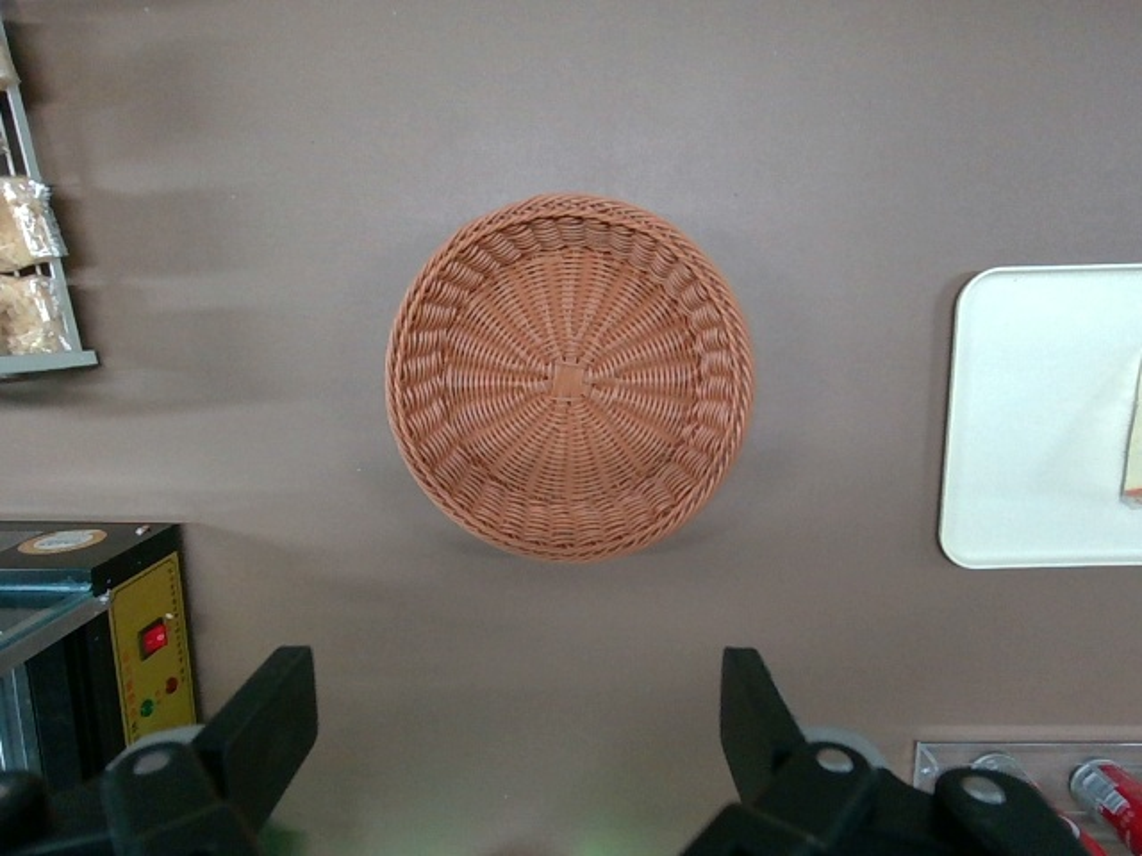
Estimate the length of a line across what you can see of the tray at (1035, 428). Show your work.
Actual size ≈ 26.9 cm
Opposite edges: (1039, 266), (1039, 567)
Size in the image = 567 - 266 = 301 px
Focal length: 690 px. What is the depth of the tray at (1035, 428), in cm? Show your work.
Depth = focal length * actual size / size in the image = 690 * 26.9 / 301 = 61.7 cm
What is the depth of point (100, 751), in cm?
54.5
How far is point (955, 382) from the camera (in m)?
0.60
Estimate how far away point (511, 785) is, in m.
0.68
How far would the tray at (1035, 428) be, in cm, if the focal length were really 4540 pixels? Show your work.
Depth = focal length * actual size / size in the image = 4540 * 26.9 / 301 = 405.7 cm
